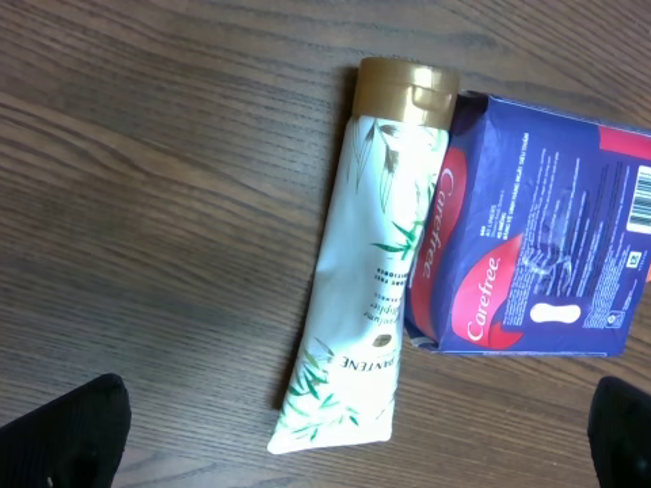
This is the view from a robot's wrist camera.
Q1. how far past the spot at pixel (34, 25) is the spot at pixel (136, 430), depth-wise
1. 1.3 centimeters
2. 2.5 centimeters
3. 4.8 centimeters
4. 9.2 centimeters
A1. 3. 4.8 centimeters

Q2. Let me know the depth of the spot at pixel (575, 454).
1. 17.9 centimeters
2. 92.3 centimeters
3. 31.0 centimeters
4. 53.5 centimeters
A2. 3. 31.0 centimeters

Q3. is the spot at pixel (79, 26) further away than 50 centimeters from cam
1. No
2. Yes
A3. 1. No

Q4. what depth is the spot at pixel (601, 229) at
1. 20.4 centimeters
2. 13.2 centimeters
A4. 1. 20.4 centimeters

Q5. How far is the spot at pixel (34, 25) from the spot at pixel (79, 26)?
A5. 1.8 centimeters

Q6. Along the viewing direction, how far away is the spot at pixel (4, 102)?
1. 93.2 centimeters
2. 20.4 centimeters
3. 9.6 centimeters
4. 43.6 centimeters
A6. 2. 20.4 centimeters

